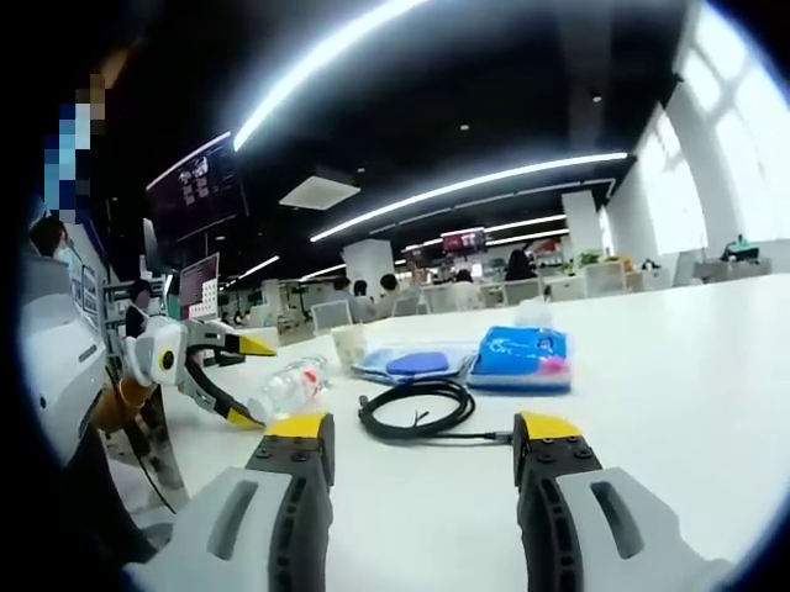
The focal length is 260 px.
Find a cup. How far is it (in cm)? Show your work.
Location: (349, 338)
Endpoints: (346, 325), (353, 363)
Size in the image = √((353 - 346)² + (363 - 325)²) = 39 px
Real size ≈ 7.5 cm
Distance from the camera = focal length × real size / size in the image = 260 × 7.5 / 39 = 50.0 cm
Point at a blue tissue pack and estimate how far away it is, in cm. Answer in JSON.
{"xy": [520, 358], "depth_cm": 29.5}
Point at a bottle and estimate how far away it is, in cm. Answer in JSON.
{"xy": [291, 387], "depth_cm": 30.3}
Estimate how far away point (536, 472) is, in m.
0.06
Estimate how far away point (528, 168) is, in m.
3.59
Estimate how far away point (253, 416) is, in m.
0.25
